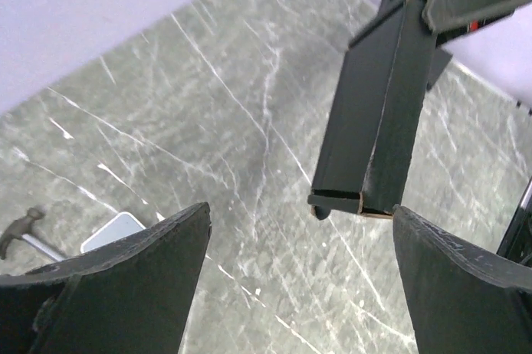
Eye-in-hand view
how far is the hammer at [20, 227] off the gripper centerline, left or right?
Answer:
Left 36 centimetres.
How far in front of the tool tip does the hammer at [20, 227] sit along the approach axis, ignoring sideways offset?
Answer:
12 centimetres.
